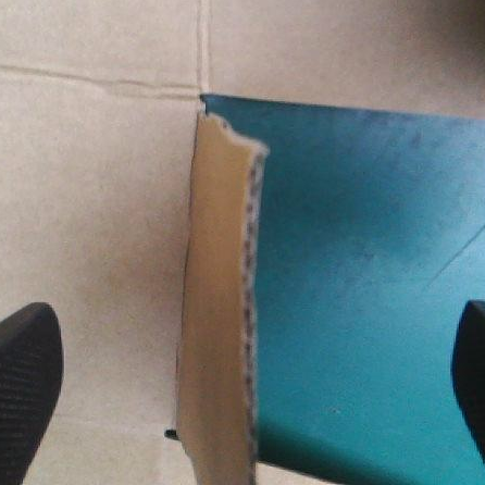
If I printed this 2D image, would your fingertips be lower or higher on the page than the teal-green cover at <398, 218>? lower
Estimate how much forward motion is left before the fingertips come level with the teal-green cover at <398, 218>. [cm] 3
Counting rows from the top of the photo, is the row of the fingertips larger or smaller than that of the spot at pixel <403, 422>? smaller
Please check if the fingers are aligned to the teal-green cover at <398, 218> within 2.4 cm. no
